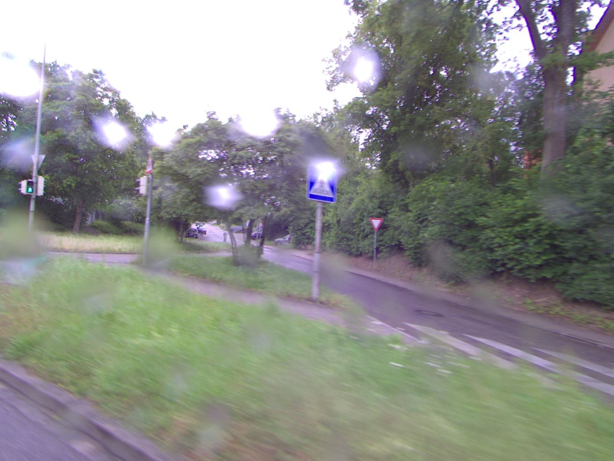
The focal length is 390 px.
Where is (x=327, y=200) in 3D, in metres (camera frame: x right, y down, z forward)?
(0.52, -0.72, 9.91)

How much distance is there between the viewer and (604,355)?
8126 millimetres

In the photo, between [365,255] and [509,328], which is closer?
[509,328]

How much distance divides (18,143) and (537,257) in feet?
112

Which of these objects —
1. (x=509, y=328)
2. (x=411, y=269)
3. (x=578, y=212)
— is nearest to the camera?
(x=509, y=328)

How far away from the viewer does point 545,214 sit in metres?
12.4

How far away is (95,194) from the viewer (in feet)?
107

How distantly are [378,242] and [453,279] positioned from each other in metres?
7.31

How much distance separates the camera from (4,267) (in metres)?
5.92

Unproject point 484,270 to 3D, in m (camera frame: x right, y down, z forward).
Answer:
(6.65, 1.45, 14.99)

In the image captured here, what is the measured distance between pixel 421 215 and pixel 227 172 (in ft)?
37.0

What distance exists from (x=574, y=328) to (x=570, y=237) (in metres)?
2.54

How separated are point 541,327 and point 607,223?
3.34 meters

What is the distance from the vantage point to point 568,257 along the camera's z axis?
11.7 metres

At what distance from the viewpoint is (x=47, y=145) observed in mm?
32155

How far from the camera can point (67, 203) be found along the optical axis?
39724mm

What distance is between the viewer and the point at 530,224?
13.1m

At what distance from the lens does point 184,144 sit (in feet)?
36.1

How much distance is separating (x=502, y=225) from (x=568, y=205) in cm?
288

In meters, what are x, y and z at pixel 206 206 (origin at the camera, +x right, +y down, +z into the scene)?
(-3.25, -0.75, 12.49)

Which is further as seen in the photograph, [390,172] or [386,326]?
[390,172]

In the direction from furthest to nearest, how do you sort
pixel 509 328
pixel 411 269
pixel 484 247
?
pixel 411 269 → pixel 484 247 → pixel 509 328

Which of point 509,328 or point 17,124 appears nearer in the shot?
point 509,328
